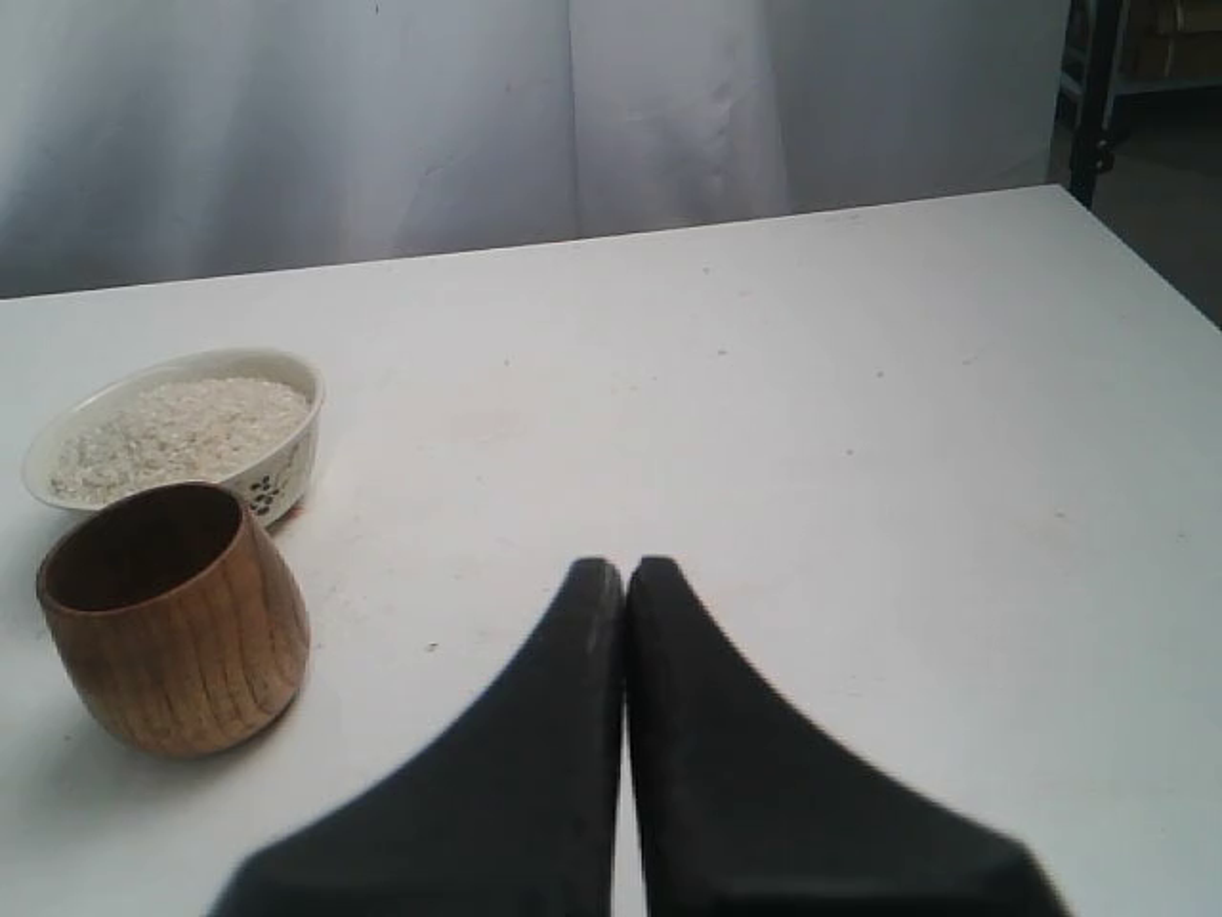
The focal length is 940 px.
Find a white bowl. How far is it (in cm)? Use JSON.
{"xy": [289, 470], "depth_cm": 41.2}
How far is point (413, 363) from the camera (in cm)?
55.5
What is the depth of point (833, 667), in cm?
33.5
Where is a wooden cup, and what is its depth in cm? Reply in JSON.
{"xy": [170, 623], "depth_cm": 29.1}
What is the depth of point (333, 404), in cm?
52.7
